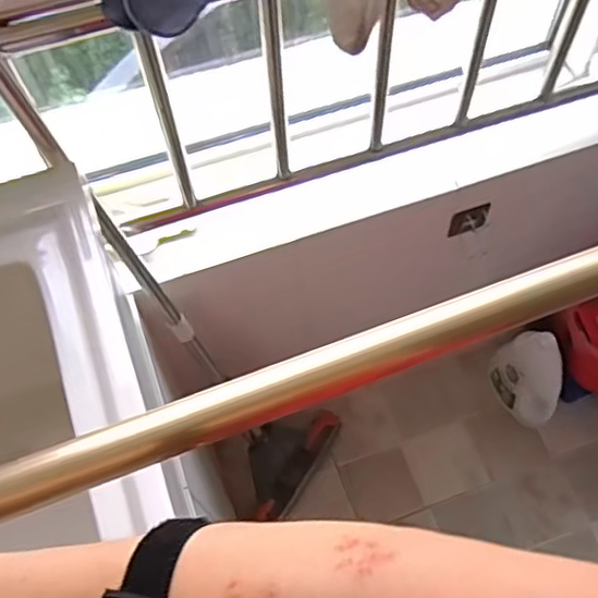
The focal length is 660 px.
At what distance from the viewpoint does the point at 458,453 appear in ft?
5.213

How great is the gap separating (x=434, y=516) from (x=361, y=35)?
1.144 metres

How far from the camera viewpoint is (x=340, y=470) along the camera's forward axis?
1.573 meters

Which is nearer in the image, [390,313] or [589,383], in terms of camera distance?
[390,313]

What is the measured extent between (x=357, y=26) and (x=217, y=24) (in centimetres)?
32.6

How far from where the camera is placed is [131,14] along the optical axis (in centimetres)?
60.6

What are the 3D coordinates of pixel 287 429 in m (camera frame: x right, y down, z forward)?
(-0.026, 0.299, 1.485)

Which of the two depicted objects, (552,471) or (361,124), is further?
(552,471)

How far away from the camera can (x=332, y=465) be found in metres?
1.560

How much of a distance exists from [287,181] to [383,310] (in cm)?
38.3

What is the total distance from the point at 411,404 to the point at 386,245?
0.581 meters

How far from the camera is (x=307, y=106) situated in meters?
0.886

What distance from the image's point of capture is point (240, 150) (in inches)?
34.97

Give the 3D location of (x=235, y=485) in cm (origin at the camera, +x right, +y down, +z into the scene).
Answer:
(-14.1, 42.1, 146.5)

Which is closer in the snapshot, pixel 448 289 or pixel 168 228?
pixel 168 228

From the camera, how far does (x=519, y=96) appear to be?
1.008m

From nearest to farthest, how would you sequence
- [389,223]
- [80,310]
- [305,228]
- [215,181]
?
1. [80,310]
2. [215,181]
3. [305,228]
4. [389,223]

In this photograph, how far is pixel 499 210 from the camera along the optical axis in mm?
1153

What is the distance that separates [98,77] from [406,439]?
3.436 feet

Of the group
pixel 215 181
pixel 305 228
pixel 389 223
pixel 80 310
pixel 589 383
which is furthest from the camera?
pixel 589 383

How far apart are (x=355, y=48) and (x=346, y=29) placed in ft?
0.064

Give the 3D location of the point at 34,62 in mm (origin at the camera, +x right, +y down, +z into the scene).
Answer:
(-380, -337, 997)

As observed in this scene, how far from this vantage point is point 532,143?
1.069m
